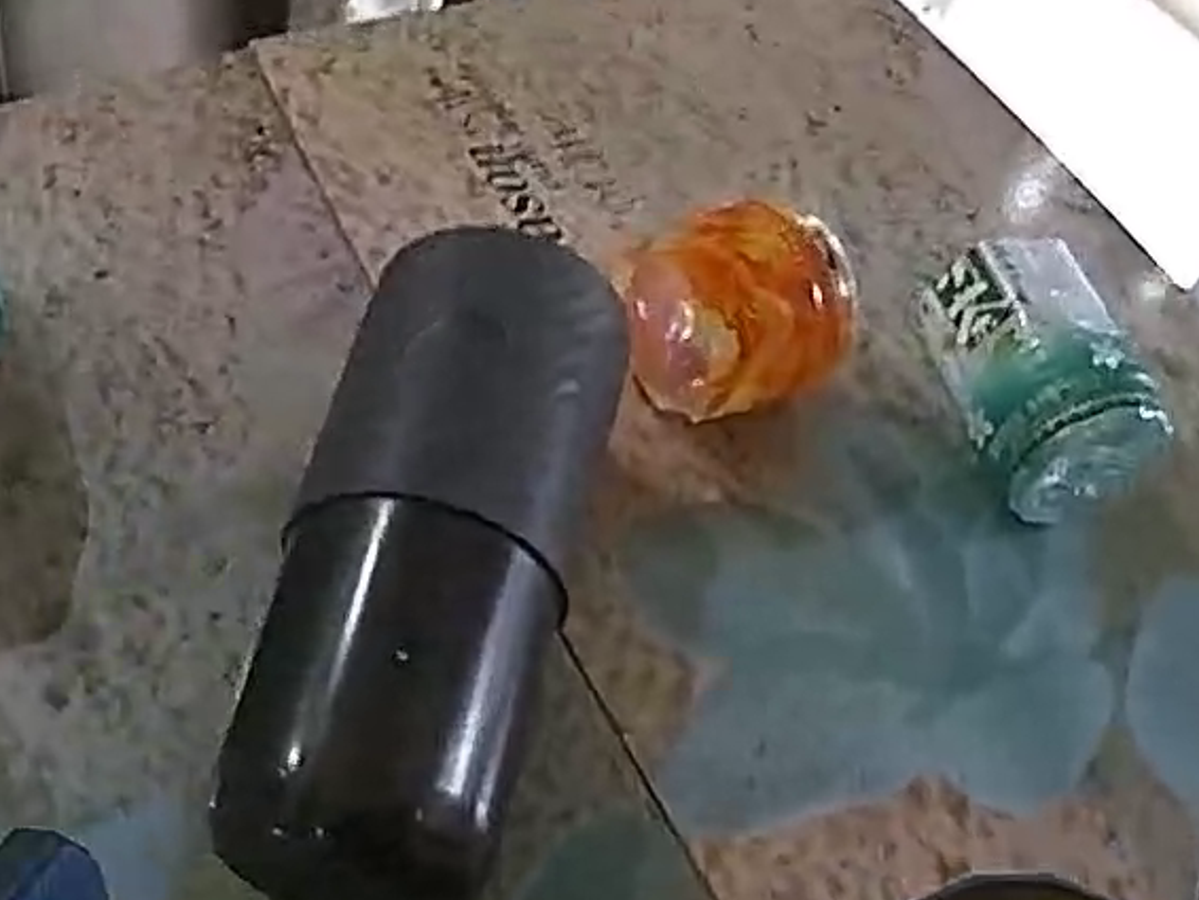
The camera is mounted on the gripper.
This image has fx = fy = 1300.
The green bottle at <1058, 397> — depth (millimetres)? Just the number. 393
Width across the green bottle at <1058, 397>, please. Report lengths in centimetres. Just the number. 6.0
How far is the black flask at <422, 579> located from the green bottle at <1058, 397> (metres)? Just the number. 0.209
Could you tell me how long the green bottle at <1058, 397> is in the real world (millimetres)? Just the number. 95
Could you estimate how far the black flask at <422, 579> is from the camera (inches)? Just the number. 11.5
